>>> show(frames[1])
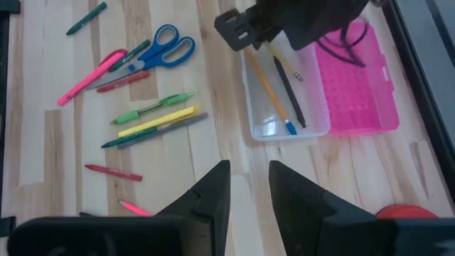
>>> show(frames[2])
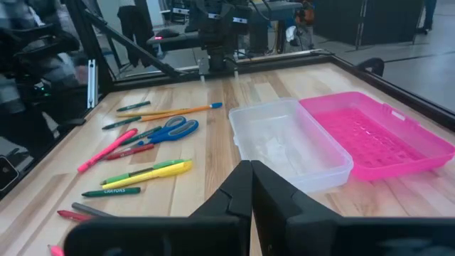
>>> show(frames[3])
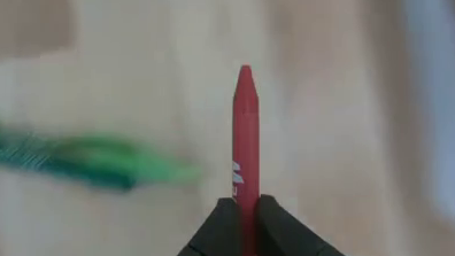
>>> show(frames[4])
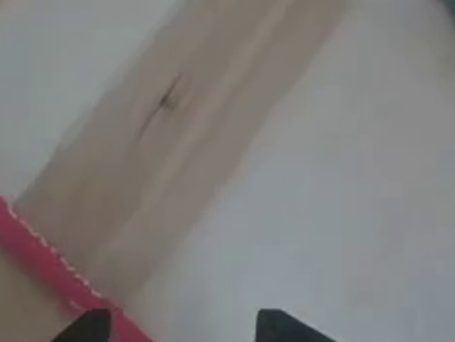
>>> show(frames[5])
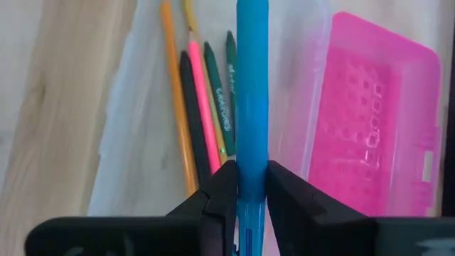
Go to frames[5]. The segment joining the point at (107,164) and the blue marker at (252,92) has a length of 121 millimetres.
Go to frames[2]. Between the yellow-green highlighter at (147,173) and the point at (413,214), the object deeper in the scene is the yellow-green highlighter at (147,173).
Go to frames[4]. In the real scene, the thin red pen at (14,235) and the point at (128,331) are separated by 37 millimetres, point to point.
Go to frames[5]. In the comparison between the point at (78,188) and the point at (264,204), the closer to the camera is the point at (264,204).
